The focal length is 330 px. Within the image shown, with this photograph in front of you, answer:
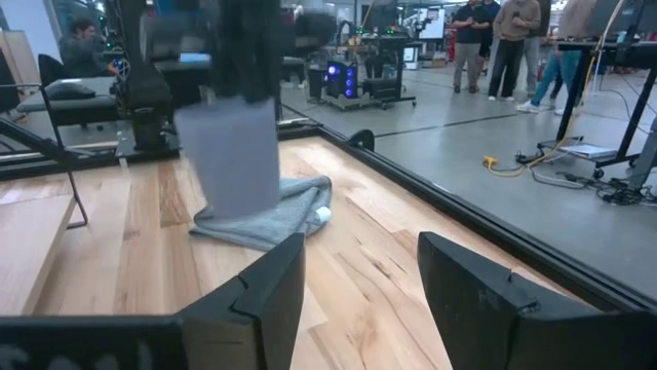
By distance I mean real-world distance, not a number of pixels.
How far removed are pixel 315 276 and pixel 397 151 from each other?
302.9 centimetres

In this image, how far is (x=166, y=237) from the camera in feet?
1.366

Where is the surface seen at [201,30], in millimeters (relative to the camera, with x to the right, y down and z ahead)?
(-113, -138, 293)

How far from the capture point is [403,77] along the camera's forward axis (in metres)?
5.776

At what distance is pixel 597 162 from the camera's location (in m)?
2.695

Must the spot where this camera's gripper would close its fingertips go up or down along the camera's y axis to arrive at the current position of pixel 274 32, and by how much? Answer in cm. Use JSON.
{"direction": "up", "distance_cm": 16.4}

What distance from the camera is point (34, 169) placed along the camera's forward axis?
59.2cm

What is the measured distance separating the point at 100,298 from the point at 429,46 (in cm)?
571.1

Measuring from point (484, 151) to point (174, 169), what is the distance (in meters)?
3.206

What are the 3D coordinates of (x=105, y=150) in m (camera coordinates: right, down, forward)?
(-0.459, -0.074, 0.676)

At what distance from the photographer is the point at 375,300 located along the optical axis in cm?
31.8

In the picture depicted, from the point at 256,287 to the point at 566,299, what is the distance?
0.060m

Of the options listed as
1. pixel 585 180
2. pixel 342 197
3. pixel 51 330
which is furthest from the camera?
pixel 585 180

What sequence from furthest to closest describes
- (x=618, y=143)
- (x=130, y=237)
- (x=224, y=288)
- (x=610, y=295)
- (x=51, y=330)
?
(x=618, y=143), (x=130, y=237), (x=610, y=295), (x=224, y=288), (x=51, y=330)

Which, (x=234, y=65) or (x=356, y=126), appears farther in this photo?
(x=356, y=126)

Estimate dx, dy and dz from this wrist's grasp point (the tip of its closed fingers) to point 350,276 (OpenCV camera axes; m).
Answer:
(0.012, 0.076, 0.240)

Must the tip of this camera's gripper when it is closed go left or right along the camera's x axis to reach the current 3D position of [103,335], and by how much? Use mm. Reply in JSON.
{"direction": "left", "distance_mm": 35}

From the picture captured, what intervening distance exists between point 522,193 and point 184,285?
2636 mm

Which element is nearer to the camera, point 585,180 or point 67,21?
point 585,180

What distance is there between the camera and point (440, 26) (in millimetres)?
4946

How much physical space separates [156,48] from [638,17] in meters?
3.158

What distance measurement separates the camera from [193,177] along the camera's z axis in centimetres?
58.8

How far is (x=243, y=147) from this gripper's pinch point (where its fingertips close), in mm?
212

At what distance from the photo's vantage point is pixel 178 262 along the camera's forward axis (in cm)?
37.2

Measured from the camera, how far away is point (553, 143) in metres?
3.173

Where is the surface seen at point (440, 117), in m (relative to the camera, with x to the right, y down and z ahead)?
(1.465, -0.903, 4.364)

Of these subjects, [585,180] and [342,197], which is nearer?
[342,197]
